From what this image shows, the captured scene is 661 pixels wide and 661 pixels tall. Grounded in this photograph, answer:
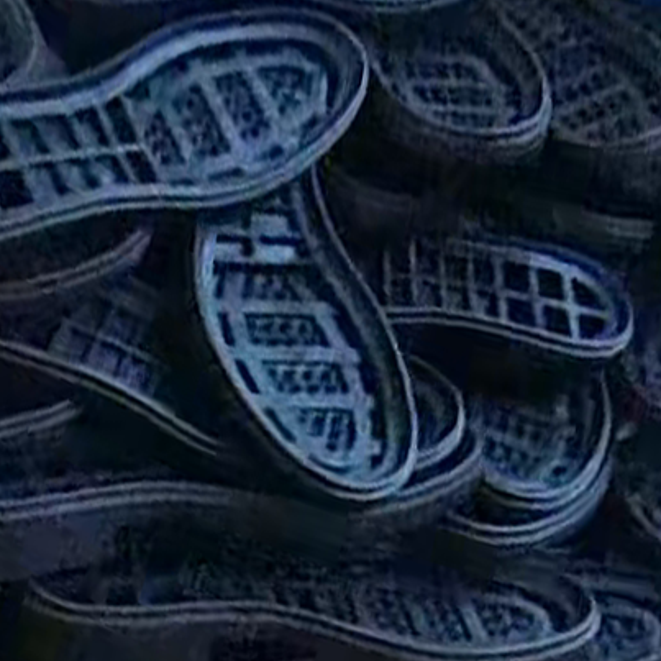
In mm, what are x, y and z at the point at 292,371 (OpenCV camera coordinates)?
(-17, 19, 579)

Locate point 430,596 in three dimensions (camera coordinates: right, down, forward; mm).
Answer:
(46, 121, 580)

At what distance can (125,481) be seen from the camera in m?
0.544

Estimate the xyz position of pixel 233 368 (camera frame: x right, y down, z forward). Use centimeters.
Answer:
(-4.3, 1.7, 56.3)

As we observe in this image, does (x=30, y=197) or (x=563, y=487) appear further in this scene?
(x=563, y=487)

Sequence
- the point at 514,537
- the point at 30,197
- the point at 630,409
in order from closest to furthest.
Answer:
the point at 30,197, the point at 514,537, the point at 630,409

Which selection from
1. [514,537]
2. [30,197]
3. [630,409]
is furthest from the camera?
[630,409]

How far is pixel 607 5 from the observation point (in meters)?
0.819

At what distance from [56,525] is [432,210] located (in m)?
0.241

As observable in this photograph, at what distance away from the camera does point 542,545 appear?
601mm

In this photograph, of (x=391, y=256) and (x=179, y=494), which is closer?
(x=179, y=494)

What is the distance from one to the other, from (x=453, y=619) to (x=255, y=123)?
0.249 metres

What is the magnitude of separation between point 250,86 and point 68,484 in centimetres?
21.3

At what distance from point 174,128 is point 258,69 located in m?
0.057

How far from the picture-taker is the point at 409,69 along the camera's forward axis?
0.665m

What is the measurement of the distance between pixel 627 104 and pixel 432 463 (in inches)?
9.24

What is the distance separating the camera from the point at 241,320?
0.587 meters

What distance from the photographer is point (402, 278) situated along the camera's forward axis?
640mm

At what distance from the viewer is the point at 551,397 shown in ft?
2.140

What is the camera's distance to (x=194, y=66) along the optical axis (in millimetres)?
613

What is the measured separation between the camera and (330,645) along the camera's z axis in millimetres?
545

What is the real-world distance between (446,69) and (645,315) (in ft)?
0.571

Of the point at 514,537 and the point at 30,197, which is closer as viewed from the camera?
the point at 30,197
